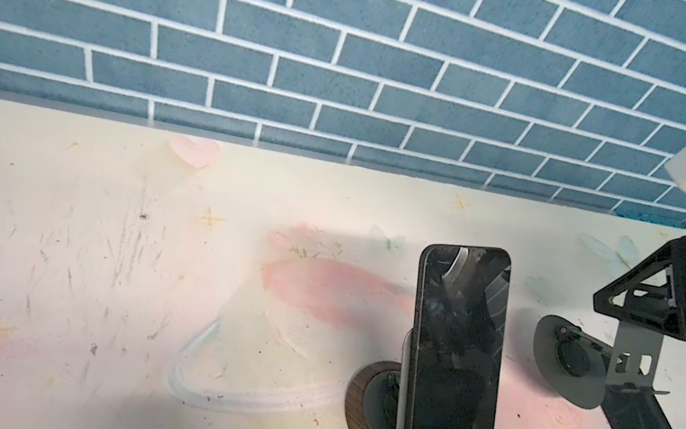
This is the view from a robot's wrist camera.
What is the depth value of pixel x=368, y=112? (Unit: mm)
599
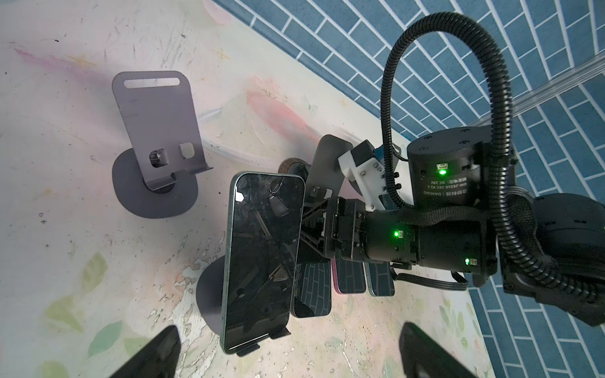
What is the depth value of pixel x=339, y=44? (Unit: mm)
560
